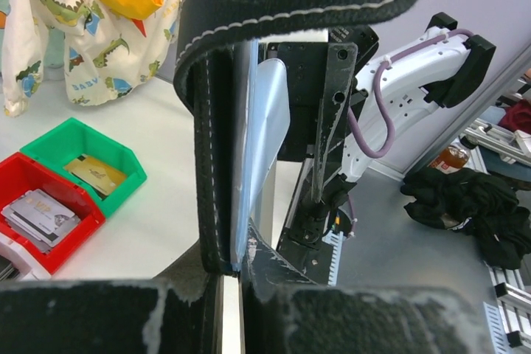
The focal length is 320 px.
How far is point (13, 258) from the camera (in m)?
0.45
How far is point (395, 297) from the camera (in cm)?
3.3
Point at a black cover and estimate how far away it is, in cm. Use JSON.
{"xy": [220, 22], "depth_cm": 7.0}
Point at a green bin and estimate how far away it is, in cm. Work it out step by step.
Location: (72, 140)
Endpoints: (50, 131), (131, 193)
Size in pixels = sqrt((131 - 50)^2 + (193 - 131)^2) = 102 px
Physical size: about 18.2 cm
Distance = focal length * physical size / size in pixels = 320 * 18.2 / 102 = 57.1 cm
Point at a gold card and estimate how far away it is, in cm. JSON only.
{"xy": [98, 175], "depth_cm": 61.6}
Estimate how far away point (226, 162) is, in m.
0.09
